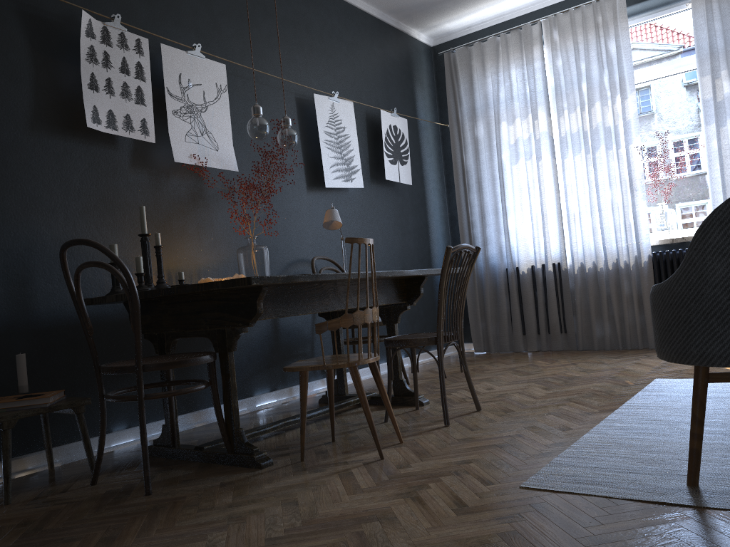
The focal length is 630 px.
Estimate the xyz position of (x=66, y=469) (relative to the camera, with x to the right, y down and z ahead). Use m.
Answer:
(-1.28, 0.80, 2.72)

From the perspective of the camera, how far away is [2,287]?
8.87 ft

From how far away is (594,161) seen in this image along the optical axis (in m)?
5.04

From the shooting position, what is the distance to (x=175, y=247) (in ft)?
11.3

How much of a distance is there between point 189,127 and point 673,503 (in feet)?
9.60

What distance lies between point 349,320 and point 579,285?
3.33 meters

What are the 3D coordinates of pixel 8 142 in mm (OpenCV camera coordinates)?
(-1565, -622, 2777)

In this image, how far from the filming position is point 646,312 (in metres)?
4.86

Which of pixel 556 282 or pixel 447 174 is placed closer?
pixel 556 282

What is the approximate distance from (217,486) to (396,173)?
11.3 ft

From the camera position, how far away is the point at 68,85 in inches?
119

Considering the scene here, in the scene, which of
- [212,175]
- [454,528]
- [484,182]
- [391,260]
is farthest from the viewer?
[484,182]

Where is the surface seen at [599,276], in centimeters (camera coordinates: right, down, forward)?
(188, -6, 505)

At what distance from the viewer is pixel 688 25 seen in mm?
4997

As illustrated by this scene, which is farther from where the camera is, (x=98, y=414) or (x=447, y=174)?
(x=447, y=174)

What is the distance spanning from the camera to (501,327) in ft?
18.3

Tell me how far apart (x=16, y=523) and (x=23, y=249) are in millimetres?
1259

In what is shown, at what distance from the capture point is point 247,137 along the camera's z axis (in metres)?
3.97

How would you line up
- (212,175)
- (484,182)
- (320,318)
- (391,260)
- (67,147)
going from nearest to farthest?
(67,147) < (212,175) < (320,318) < (391,260) < (484,182)

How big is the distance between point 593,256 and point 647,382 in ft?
6.11

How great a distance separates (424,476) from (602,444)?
2.24ft

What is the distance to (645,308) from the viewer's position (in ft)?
16.0

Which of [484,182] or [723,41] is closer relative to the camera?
[723,41]
